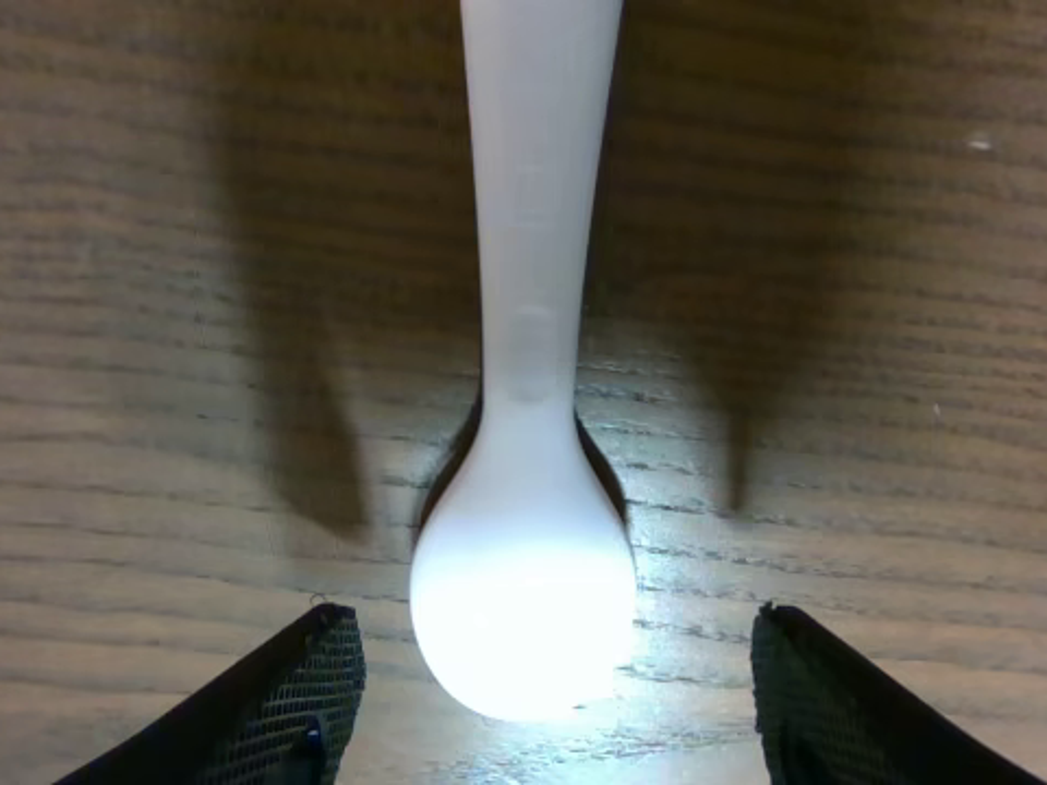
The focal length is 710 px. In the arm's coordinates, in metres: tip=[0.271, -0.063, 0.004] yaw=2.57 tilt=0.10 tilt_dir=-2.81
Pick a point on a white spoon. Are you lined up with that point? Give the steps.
White spoon: at (522, 563)
Going straight down, the gripper lands at: (540, 635)
Offset right in the picture ≈ -0.002 m
Offset up in the picture ≈ 0.011 m
Picture right, in the arm's axes = (cos(yaw), sin(yaw)) = (cos(2.57), sin(2.57)) = (-0.841, 0.541)
Picture up, in the arm's axes = (-sin(yaw), cos(yaw)) = (-0.541, -0.841)
Move = offset right × picture right + offset up × picture up = -0.002 × (-0.841, 0.541) + 0.011 × (-0.541, -0.841) = (-0.004, -0.010) m
New position = tip + move = (0.271, -0.063) + (-0.004, -0.010) = (0.267, -0.073) m
Distance to move = √((-0.004)² + (-0.010)²) = 0.011 m
Lined up (within 0.02 m)? 0.011 < 0.02, so yes
